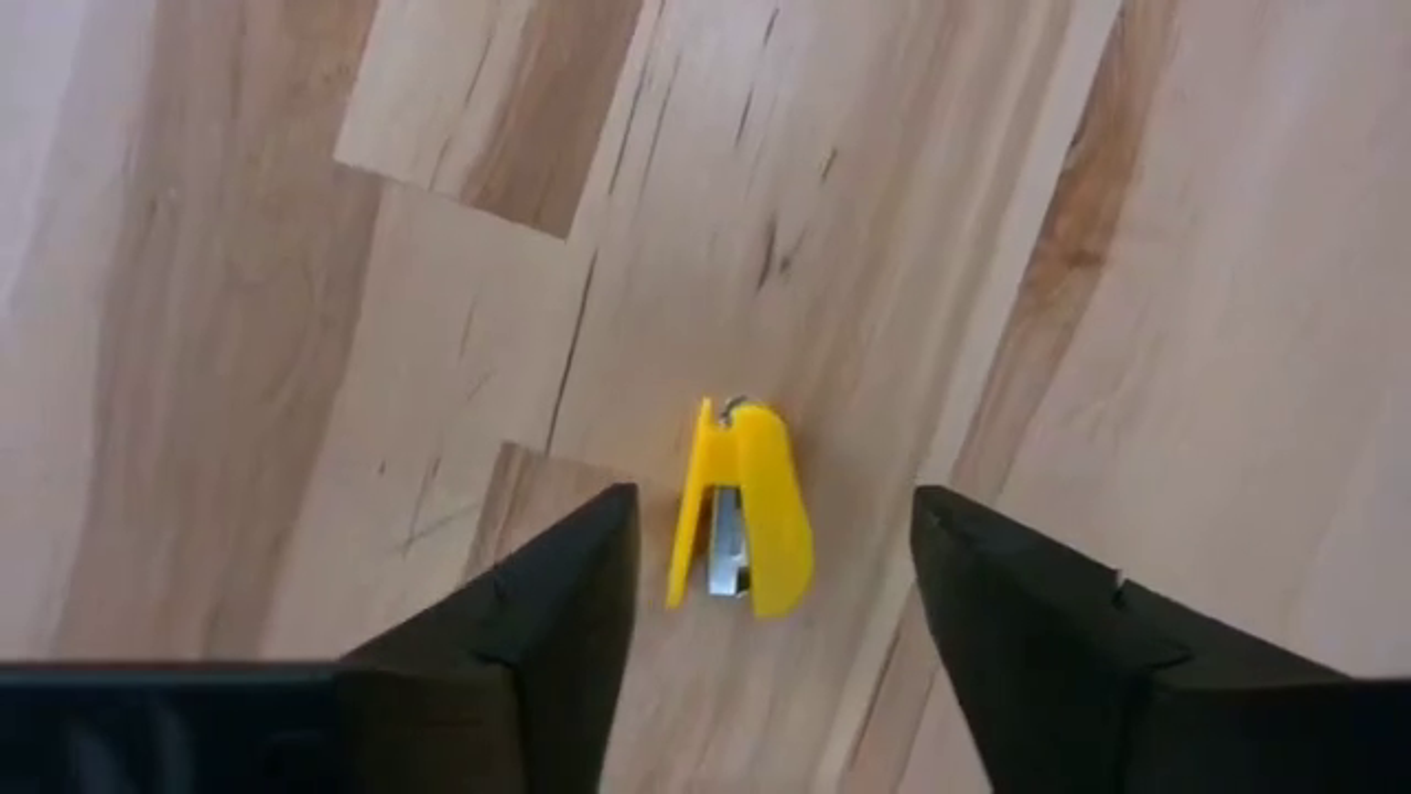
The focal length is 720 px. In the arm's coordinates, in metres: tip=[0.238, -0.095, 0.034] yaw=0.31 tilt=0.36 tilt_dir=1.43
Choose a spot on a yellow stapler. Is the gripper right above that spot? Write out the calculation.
Yellow stapler: at (741, 475)
Spot straight below the gripper: (750, 507)
Gap right in the image ≈ -0.001 m
Gap up in the image ≈ 0.006 m
Image right, in the arm's axes = (cos(yaw), sin(yaw)) = (cos(0.31), sin(0.31)) = (0.952, 0.305)
Image up, in the arm's axes = (-sin(yaw), cos(yaw)) = (-0.305, 0.952)
Move = gap right × image right + gap up × image up = -0.001 × (0.952, 0.305) + 0.006 × (-0.305, 0.952) = (-0.003, 0.005) m
Goal = tip + move = (0.238, -0.095) + (-0.003, 0.005) = (0.235, -0.090) m
Length of the move = √((-0.003)² + 0.005²) = 0.006 m
Lined up (within 0.02 m)? 0.006 < 0.02, so yes
